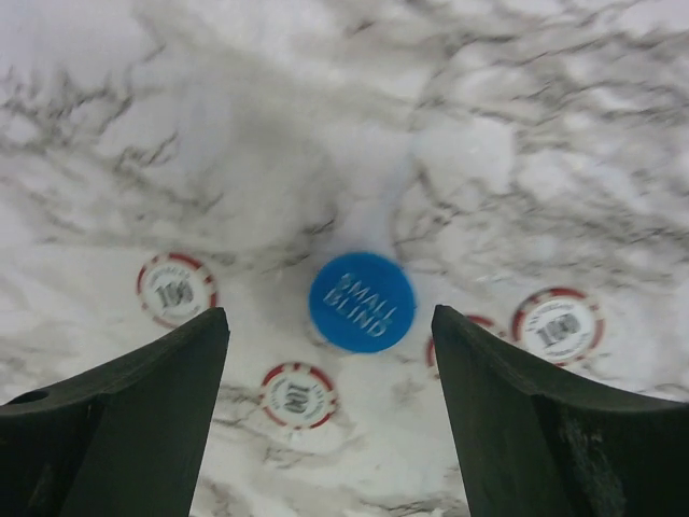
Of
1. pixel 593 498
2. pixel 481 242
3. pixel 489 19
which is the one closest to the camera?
pixel 593 498

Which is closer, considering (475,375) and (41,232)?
(475,375)

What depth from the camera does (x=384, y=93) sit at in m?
0.172

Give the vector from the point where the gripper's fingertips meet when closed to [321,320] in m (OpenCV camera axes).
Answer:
(-0.006, 0.009, 0.054)

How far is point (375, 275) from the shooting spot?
0.195 m

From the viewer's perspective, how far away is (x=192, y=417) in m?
0.114

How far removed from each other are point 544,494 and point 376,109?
0.147 m

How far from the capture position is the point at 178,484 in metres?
0.104

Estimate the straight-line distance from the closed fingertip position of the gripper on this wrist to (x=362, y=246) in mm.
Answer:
54

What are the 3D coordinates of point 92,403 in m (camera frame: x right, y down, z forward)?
(-0.043, 0.024, 0.071)

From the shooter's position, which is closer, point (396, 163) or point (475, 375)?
point (475, 375)

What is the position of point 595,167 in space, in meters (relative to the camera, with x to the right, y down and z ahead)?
(0.103, -0.039, 0.174)

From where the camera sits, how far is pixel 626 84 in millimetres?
163

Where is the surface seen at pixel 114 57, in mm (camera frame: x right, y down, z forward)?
(-99, -86, 177)

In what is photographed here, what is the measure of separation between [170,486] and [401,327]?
0.124 meters

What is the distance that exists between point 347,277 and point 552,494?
5.33 inches

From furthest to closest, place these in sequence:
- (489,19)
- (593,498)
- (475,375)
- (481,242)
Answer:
1. (481,242)
2. (489,19)
3. (475,375)
4. (593,498)

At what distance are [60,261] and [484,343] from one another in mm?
209

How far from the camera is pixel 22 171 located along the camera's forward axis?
0.648ft

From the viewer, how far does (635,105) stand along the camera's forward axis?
0.165m

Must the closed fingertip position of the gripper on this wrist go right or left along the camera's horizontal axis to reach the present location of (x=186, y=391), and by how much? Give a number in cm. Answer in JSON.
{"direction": "left", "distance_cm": 3.6}

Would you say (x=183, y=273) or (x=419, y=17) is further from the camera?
(x=183, y=273)

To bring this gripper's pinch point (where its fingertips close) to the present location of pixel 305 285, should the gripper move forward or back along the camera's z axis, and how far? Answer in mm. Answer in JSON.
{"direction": "forward", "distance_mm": 54}

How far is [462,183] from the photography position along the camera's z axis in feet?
0.594

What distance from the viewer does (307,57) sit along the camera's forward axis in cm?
17.1

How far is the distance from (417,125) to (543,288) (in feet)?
0.306
